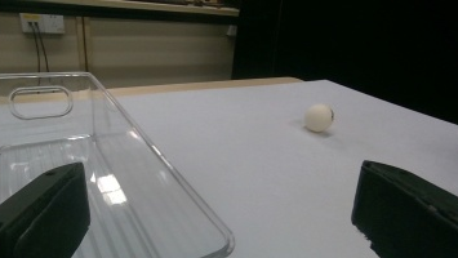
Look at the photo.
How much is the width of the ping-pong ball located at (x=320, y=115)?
About 3.9 cm, judging by the image.
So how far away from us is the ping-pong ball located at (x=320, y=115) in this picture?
Somewhere near 38.5 cm.
